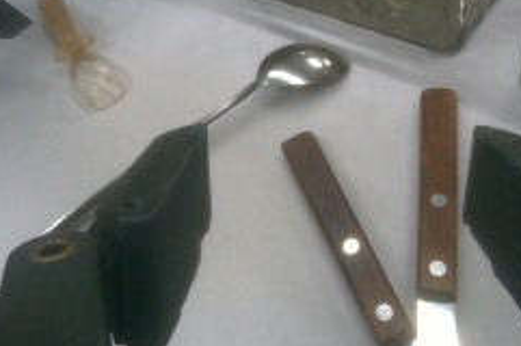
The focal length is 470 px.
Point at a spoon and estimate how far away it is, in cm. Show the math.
Pixel: (96, 85)
Edges: (63, 61), (92, 39)
Apparent size = sqrt((92 - 63)^2 + (61 - 39)^2) = 36 px
Real size ≈ 2.3 cm
Depth = focal length * real size / apparent size = 470 * 2.3 / 36 = 30.0 cm
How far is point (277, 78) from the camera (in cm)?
24.0
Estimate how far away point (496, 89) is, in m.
0.221
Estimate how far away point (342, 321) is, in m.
0.168
